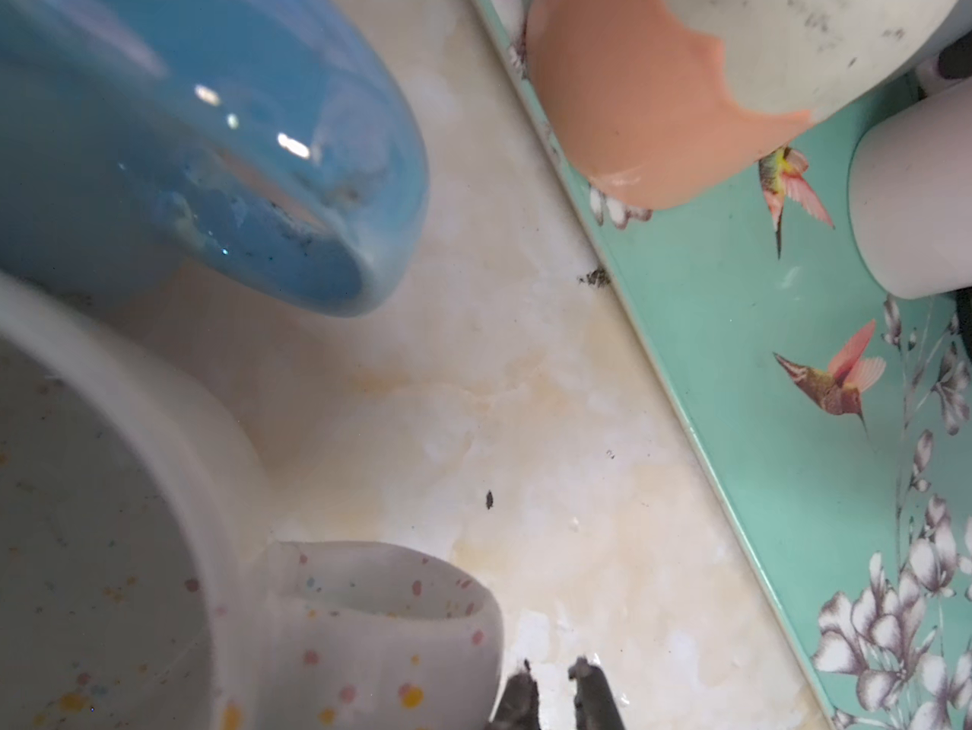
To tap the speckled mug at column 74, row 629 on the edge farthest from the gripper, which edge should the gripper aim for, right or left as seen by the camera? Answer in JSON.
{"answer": "left"}

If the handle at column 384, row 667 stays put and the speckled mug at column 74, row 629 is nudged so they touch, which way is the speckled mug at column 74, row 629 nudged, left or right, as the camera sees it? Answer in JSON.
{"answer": "right"}

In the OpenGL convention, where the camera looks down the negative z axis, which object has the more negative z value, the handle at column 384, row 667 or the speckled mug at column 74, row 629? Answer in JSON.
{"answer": "the speckled mug"}

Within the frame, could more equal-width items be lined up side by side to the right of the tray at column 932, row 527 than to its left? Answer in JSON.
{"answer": "no"}

